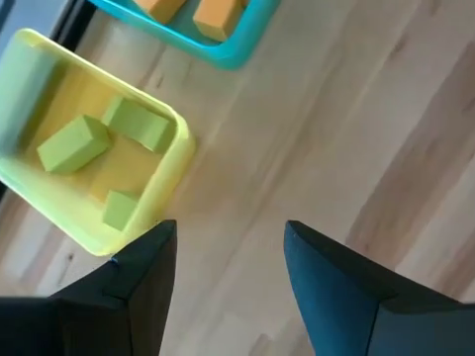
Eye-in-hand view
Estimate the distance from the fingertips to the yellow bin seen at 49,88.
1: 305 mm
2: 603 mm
1

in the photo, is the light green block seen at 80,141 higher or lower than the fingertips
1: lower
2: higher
2

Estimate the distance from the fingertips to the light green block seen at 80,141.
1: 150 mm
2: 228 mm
2

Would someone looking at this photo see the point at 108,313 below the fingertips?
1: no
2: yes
2

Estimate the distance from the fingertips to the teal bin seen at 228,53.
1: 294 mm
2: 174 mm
2

